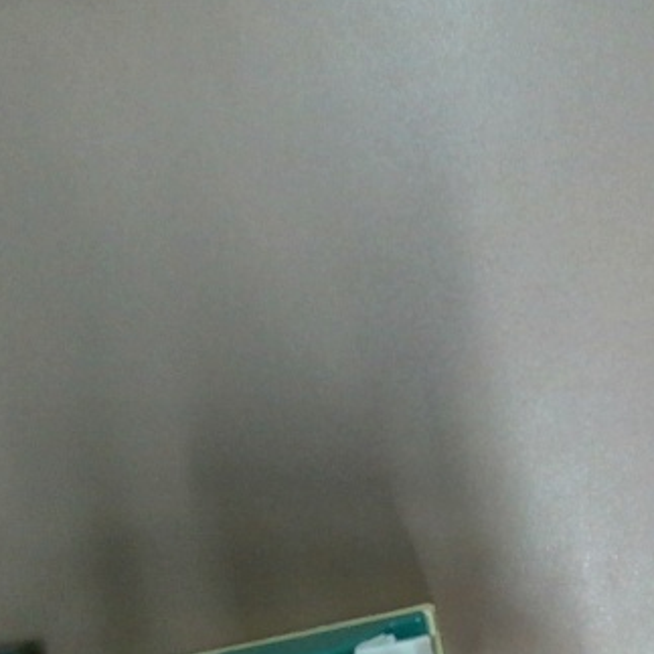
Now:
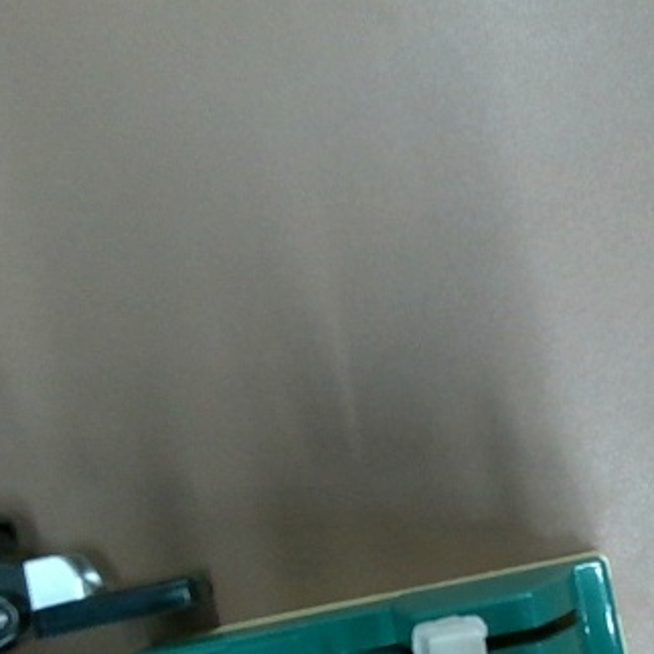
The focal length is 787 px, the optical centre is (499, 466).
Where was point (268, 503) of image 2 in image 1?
[91, 560]
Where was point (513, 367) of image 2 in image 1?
[346, 421]
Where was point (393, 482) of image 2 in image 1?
[223, 538]
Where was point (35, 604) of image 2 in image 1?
out of view
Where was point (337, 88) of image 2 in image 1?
[172, 142]
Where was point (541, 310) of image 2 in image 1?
[375, 365]
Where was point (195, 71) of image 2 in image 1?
[25, 122]
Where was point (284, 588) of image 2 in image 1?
[107, 648]
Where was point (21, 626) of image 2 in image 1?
out of view
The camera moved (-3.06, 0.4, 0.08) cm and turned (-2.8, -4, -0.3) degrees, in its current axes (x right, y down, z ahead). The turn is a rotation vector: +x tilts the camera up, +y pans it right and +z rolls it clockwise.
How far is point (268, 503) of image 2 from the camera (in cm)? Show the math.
In image 1: (91, 560)
Lens distortion: small
Corrected for the turn = (91, 560) rotated by (2.8, 4, 0.3) degrees = (160, 517)
Parallax in x = 160 − 268 = -108 px
Pixels from centre = 160 − 499 = -339 px
Depth = (focal length × move right − pixels from centre × move ahead) ÷ parallax = (787 × (-3.06) − (-339) × 0.08) ÷ (-108) = (-2408.22 − (-27.12)) ÷ (-108) = -2381.1 ÷ (-108) = 22.0 cm
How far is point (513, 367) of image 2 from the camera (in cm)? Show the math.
In image 1: (346, 421)
Lens distortion: small
Corrected for the turn = (346, 421) rotated by (2.8, 4, 0.3) degrees = (402, 382)
Parallax in x = 402 − 513 = -111 px
Pixels from centre = 402 − 499 = -97 px
Depth = (focal length × move right − pixels from centre × move ahead) ÷ parallax = (787 × (-3.06) − (-97) × 0.08) ÷ (-111) = (-2408.22 − (-7.76)) ÷ (-111) = -2400.46 ÷ (-111) = 21.6 cm
